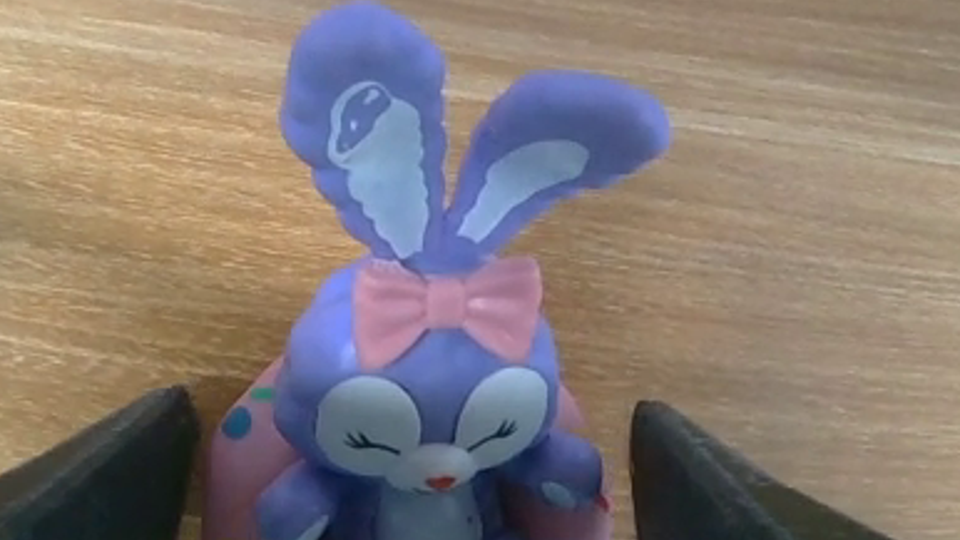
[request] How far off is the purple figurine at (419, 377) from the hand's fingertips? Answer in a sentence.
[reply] I'd put it at 4.2 centimetres.
